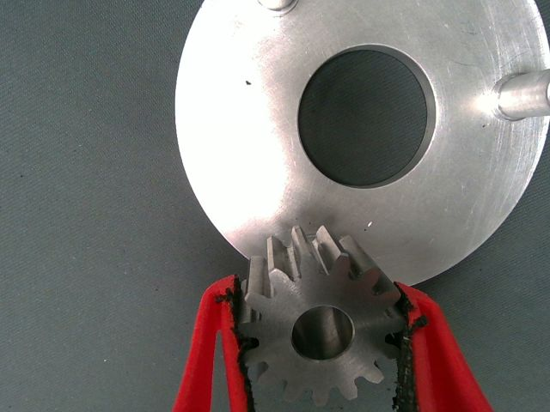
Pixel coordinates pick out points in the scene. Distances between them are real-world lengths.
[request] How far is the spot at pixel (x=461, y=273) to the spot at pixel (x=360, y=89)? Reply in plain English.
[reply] I get 9 cm.
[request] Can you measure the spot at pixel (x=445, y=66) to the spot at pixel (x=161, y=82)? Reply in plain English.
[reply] 10 cm or so.
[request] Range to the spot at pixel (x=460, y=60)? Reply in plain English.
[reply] Close to 11 cm.
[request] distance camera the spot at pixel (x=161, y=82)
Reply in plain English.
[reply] Depth: 12 cm.
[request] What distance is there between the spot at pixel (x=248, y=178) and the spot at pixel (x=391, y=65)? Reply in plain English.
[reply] I get 7 cm.
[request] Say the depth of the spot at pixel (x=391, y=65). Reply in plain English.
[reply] About 12 cm.
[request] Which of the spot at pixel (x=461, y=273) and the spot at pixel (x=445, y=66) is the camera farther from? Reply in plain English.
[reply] The spot at pixel (x=461, y=273) is the farther one.
